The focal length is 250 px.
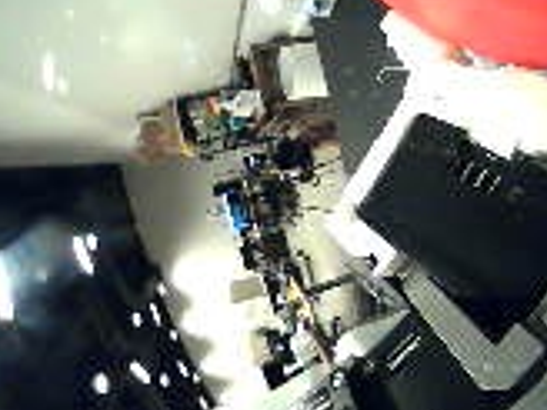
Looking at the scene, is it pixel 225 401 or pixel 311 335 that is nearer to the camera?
pixel 311 335

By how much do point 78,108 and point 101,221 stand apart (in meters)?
3.995

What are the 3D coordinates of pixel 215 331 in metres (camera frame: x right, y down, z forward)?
(-1.644, 3.546, 6.587)

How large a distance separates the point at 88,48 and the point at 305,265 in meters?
4.549

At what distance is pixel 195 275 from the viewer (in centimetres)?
641.6

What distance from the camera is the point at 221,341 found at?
6.626 metres

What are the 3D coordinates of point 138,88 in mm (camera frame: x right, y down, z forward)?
(-1043, -879, 1682)

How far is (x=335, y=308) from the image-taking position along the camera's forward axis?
156.15 inches

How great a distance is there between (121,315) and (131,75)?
4.996m

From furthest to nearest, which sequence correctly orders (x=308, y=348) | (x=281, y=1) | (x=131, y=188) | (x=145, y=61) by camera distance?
(x=131, y=188) → (x=308, y=348) → (x=145, y=61) → (x=281, y=1)

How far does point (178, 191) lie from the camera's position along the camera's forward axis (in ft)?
20.014

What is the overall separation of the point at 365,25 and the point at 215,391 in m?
9.218

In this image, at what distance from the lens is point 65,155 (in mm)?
3271

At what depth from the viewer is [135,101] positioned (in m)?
1.946

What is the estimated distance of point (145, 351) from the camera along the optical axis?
4.838 m

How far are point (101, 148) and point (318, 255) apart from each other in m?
3.981

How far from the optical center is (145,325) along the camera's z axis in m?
5.256

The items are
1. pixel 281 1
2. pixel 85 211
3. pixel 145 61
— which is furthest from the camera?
pixel 85 211

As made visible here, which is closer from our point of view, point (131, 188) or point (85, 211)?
point (85, 211)

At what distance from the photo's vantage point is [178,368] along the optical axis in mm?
5860

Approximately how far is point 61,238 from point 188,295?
12.058ft

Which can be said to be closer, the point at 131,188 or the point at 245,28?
the point at 245,28

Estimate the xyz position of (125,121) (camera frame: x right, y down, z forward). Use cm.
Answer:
(-166.4, -91.0, 249.5)
